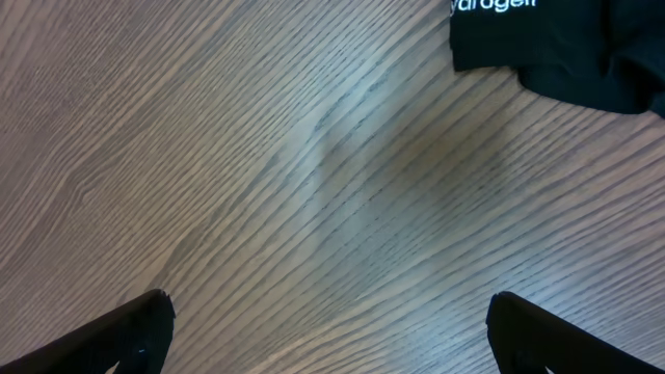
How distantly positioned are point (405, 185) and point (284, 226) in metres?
0.093

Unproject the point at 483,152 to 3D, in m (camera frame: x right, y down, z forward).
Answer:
(0.097, -0.021, 0.212)

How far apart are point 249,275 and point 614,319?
10.04 inches

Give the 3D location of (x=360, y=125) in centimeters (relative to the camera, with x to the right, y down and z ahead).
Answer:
(2.0, -4.0, 22.2)

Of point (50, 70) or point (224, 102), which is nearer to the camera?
point (224, 102)

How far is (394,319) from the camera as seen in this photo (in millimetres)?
250

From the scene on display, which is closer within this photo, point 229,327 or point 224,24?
point 224,24

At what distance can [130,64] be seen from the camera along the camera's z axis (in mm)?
244

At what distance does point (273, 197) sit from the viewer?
24.6cm

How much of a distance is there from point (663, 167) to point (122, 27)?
361mm

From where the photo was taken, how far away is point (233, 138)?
24.1cm

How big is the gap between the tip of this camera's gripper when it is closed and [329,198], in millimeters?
145

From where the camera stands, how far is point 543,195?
0.691 feet

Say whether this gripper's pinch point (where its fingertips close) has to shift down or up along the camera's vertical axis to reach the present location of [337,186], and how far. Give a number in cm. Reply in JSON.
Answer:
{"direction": "up", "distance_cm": 3.4}

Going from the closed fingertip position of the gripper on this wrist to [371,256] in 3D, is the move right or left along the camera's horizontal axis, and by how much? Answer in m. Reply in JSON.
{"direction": "right", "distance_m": 0.030}

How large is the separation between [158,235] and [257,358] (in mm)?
132

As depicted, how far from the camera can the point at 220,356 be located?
0.290m

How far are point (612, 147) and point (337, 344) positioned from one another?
0.229 m

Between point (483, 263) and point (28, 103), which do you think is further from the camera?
point (28, 103)

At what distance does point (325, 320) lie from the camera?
261mm

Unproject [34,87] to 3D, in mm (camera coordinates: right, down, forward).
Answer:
(-233, -77, 264)

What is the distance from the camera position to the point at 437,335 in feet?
0.807

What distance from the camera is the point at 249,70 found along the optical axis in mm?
228

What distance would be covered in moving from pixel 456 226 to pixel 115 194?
26.4 cm

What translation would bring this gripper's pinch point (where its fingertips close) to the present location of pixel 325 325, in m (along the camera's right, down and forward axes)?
(-0.003, 0.074, 0.168)
